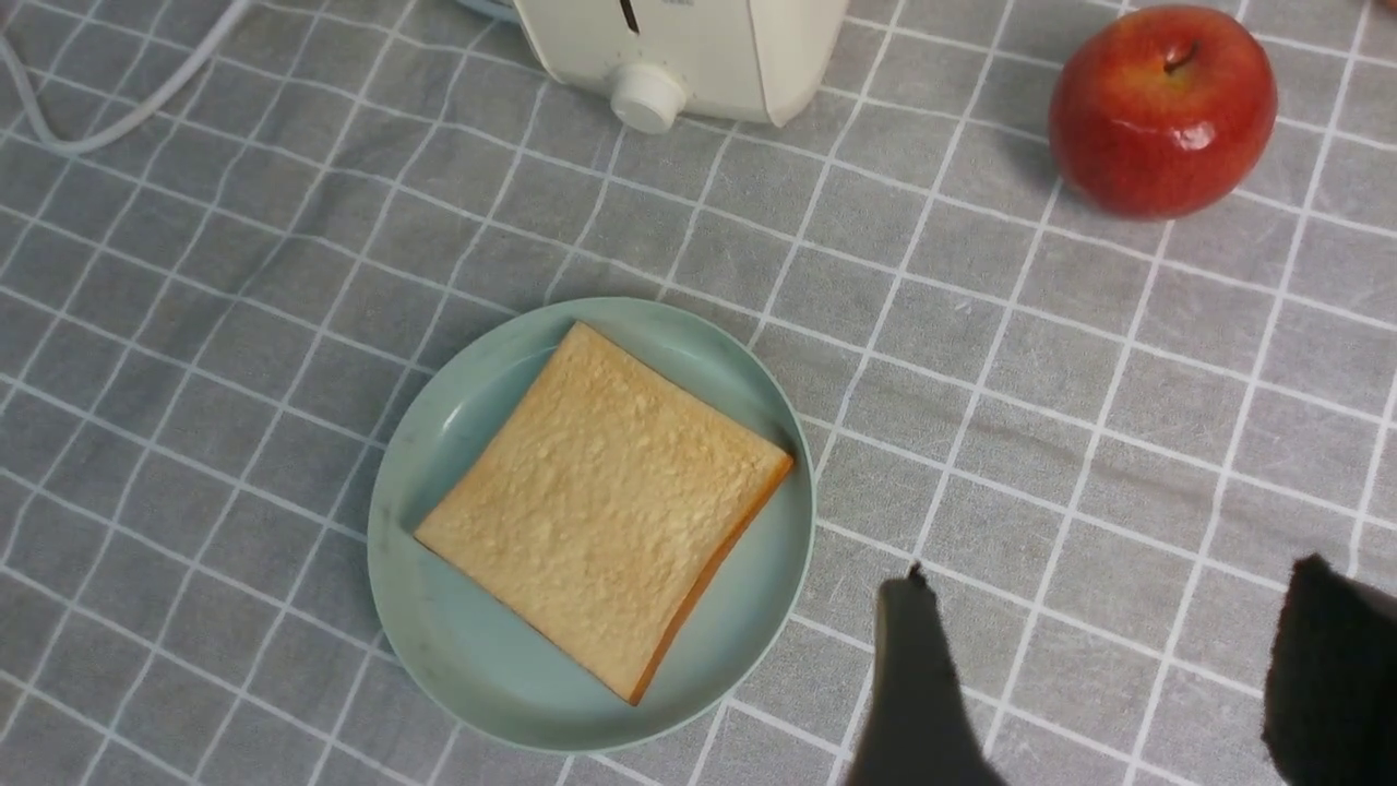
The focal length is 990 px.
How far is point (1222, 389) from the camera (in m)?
0.40
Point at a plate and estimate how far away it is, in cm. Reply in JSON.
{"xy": [487, 667], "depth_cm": 40.8}
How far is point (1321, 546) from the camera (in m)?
0.37
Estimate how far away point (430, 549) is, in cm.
41.5
